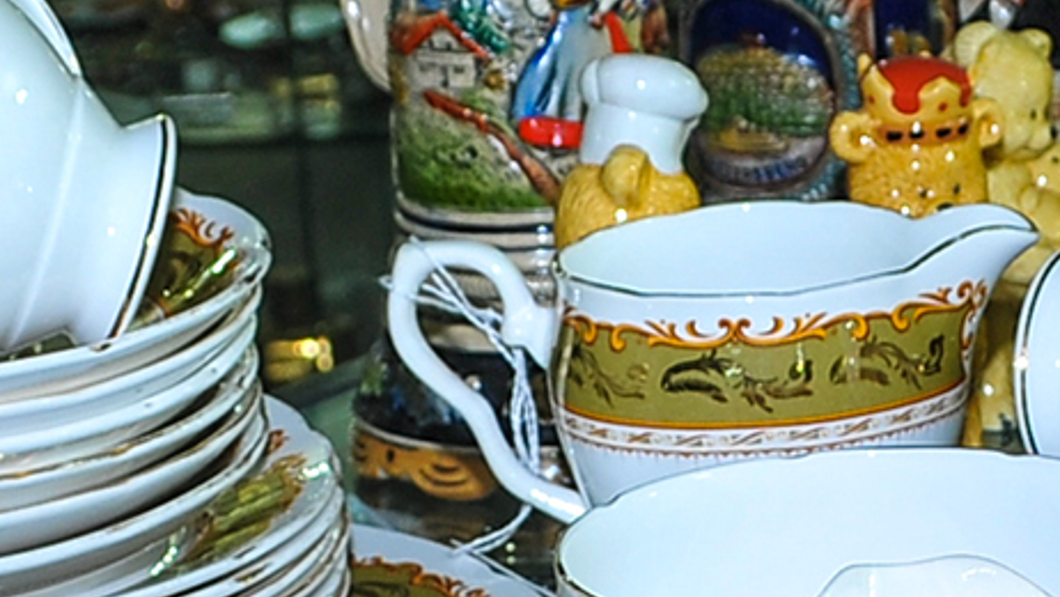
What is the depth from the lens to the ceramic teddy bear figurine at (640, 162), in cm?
106.3
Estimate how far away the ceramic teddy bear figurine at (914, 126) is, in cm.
104.7
